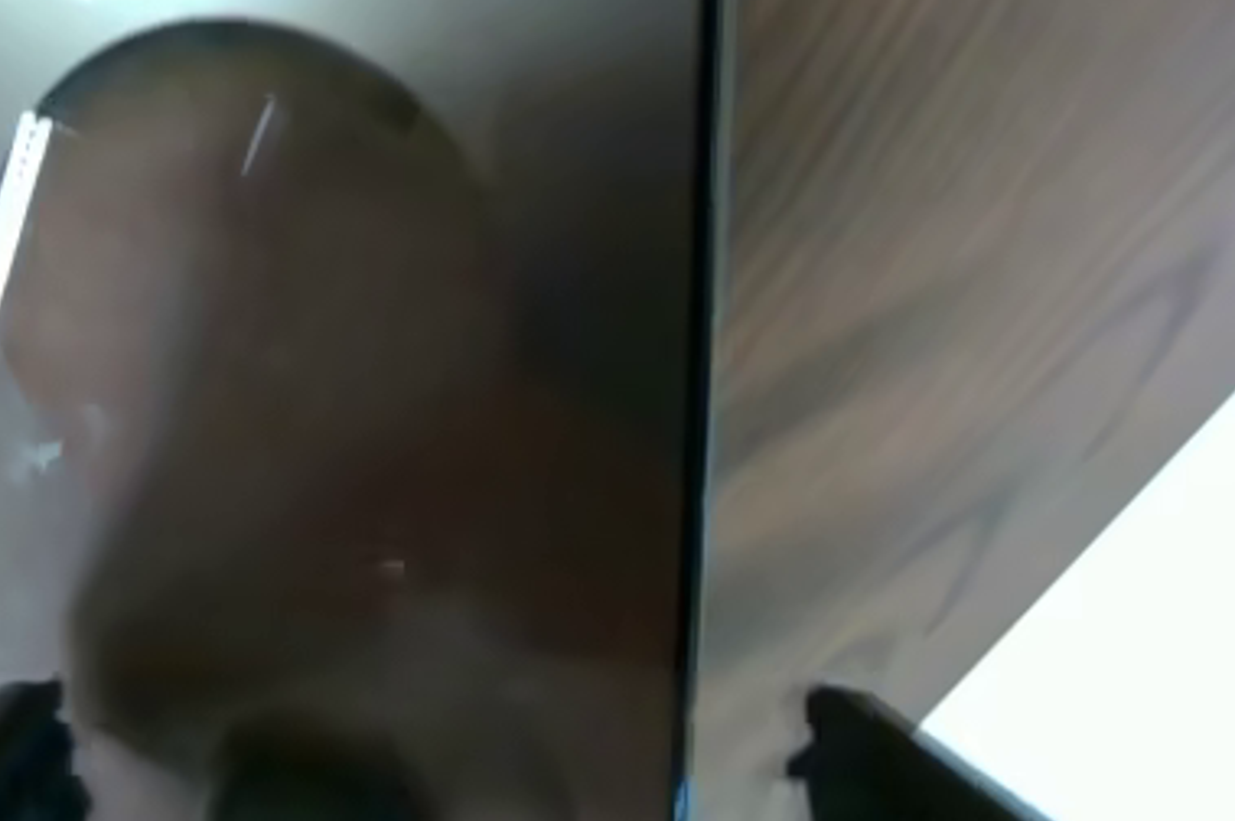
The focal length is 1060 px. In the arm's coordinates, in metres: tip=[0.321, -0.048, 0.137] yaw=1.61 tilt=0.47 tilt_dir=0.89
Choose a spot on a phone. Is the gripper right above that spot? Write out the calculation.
Phone: pixel (249, 50)
Spot straight below the gripper: (174, 39)
Offset right in the picture ≈ 0.013 m
Offset up in the picture ≈ -0.005 m
Picture right, in the arm's axes = (cos(yaw), sin(yaw)) = (cos(1.61), sin(1.61)) = (-0.039, 0.999)
Picture up, in the arm's axes = (-sin(yaw), cos(yaw)) = (-0.999, -0.039)
Move = offset right × picture right + offset up × picture up = 0.013 × (-0.039, 0.999) + (-0.005) × (-0.999, -0.039) = (0.004, 0.013) m
Goal = tip + move = (0.321, -0.048) + (0.004, 0.013) = (0.325, -0.035) m
Distance to move = √(0.004² + 0.013²) = 0.014 m
Lined up (within 0.02 m)? 0.014 < 0.02, so yes
